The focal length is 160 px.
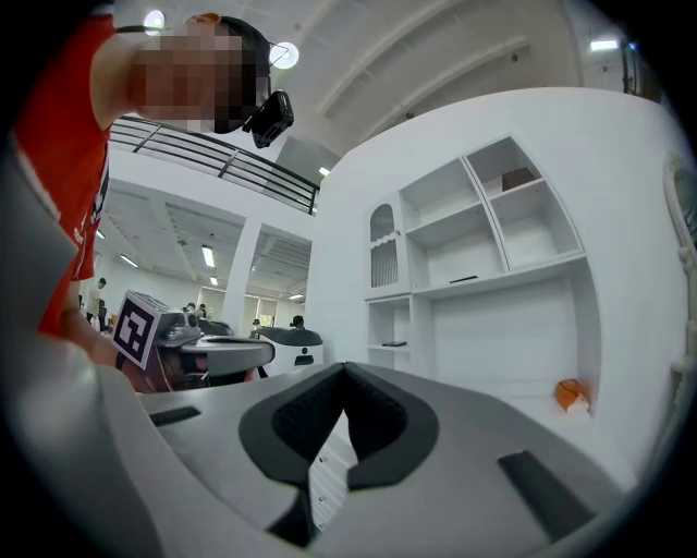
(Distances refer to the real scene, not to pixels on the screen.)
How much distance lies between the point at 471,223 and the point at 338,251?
1220mm

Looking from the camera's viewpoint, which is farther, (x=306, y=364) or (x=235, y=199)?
(x=235, y=199)

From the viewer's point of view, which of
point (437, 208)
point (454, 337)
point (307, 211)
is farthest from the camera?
point (307, 211)

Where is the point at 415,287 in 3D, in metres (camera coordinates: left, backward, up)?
(-0.301, -0.737, -0.042)

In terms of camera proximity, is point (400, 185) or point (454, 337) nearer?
point (454, 337)

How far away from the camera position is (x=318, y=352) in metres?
1.216

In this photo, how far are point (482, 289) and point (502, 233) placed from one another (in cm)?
25.6

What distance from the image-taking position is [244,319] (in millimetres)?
5077

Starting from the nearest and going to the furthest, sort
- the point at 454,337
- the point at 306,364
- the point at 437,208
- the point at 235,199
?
the point at 454,337 → the point at 437,208 → the point at 306,364 → the point at 235,199

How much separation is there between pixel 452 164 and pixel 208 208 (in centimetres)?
230.6

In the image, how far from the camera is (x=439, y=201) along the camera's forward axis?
91.0cm

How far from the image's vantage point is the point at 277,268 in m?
3.234

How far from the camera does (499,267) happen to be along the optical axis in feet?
2.009

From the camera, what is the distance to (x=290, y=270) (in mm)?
3355

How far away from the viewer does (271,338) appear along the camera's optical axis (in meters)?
1.081

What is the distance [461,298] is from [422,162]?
104.9 centimetres

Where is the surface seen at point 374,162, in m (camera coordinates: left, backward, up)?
(-0.246, -1.539, 1.228)

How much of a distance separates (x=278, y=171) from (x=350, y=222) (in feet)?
6.166

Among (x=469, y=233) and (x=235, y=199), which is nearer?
(x=469, y=233)

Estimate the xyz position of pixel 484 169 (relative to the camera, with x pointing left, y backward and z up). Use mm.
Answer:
(-684, -615, 558)

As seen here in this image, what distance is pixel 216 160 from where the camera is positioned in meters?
1.680

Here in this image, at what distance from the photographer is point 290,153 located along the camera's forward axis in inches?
108.20

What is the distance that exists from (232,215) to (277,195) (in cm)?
95.2
